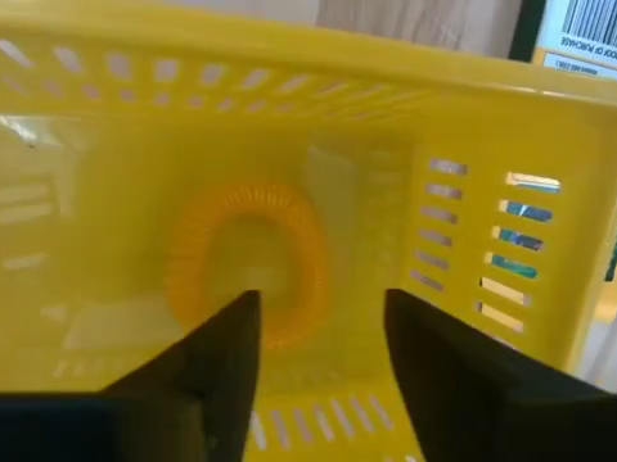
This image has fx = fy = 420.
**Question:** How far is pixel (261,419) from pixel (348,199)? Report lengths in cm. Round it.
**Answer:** 7 centimetres.

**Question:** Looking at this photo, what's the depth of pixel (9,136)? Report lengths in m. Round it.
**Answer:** 0.09 metres.

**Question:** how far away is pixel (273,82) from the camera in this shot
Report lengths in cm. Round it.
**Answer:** 7 centimetres.

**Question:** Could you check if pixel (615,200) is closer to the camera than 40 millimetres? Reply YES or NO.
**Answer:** NO.

